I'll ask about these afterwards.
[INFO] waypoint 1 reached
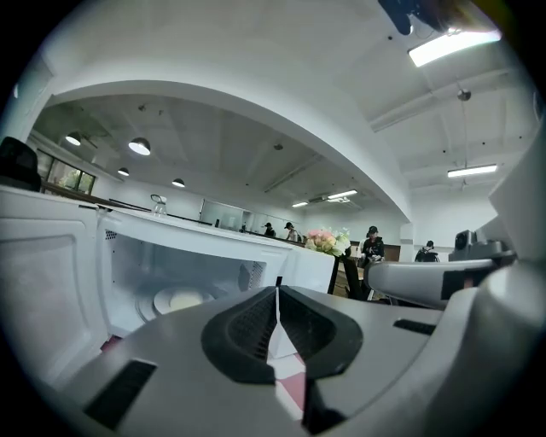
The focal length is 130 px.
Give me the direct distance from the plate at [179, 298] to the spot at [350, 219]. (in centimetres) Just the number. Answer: 552
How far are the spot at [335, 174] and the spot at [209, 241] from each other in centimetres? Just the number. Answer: 377
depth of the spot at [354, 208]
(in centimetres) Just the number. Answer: 461
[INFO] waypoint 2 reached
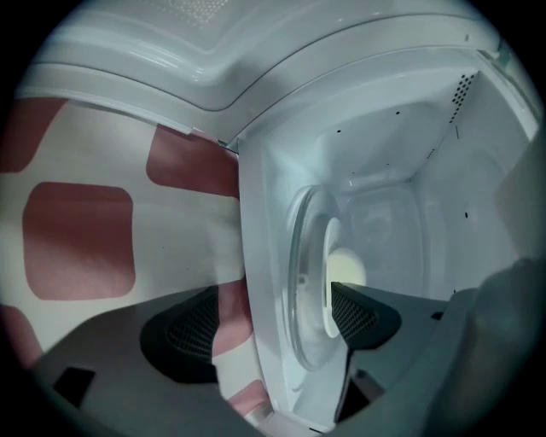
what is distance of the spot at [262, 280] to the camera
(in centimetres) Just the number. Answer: 8
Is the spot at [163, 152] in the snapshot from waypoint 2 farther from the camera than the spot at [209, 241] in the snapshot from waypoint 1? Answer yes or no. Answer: no
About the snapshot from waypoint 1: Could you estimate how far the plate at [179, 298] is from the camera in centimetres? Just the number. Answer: 23
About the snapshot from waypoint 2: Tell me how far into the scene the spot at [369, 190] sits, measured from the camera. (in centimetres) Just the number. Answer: 22
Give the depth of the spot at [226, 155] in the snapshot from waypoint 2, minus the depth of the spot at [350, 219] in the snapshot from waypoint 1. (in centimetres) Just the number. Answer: -458
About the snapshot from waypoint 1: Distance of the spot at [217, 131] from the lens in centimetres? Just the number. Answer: 232
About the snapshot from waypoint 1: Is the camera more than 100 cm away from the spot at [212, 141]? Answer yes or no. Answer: yes
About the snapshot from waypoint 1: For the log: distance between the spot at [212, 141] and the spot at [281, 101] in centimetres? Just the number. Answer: 234
